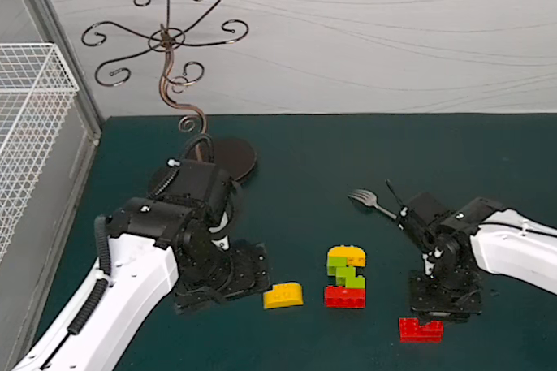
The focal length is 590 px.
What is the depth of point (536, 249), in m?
0.618
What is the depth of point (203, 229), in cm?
60.9
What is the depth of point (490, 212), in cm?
69.8
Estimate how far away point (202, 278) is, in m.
0.680
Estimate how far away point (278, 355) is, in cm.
91.4
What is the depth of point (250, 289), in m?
0.725
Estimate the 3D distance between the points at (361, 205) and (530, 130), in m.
0.412
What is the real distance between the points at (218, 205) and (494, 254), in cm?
31.3
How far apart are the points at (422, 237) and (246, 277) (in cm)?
22.8
